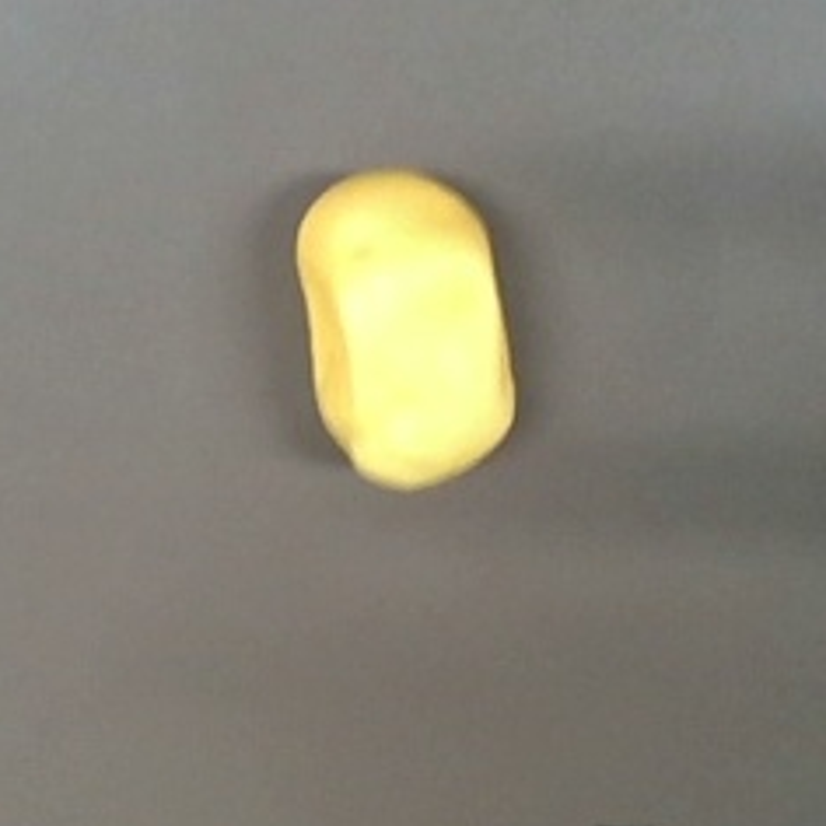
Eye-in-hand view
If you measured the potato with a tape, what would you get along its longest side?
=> 0.09 m.
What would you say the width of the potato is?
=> 0.06 m.
